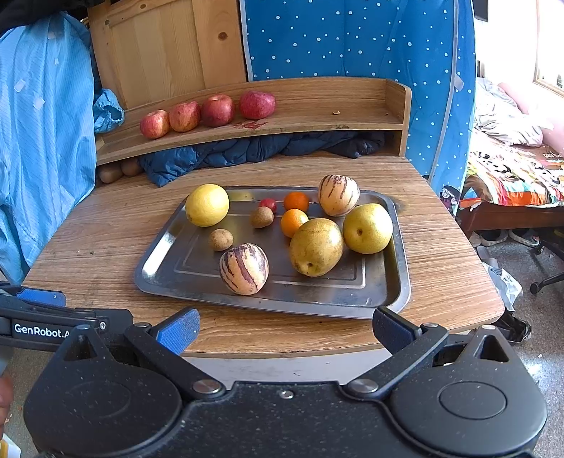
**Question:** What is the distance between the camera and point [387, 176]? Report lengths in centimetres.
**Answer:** 41.5 cm

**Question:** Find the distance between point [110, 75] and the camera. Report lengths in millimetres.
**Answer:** 452 mm

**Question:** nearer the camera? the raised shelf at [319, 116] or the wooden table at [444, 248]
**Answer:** the wooden table

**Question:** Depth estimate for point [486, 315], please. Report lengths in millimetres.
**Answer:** 203 mm

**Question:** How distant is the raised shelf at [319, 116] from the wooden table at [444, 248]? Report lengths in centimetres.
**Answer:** 33.0 cm

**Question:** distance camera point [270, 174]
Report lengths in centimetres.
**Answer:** 45.0 cm

